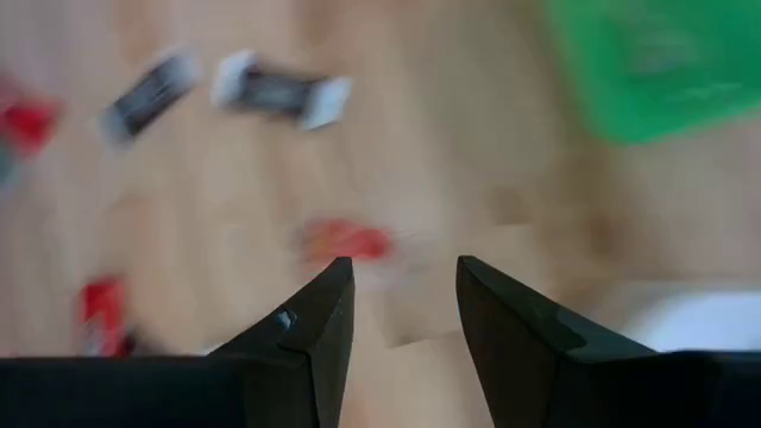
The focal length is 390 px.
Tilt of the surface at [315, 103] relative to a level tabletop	4 degrees
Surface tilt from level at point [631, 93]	4 degrees
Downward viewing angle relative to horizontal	76 degrees
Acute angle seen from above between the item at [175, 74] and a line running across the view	35 degrees
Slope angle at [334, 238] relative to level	5 degrees
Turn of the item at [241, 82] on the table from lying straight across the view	17 degrees
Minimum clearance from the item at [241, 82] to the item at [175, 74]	1.3 centimetres
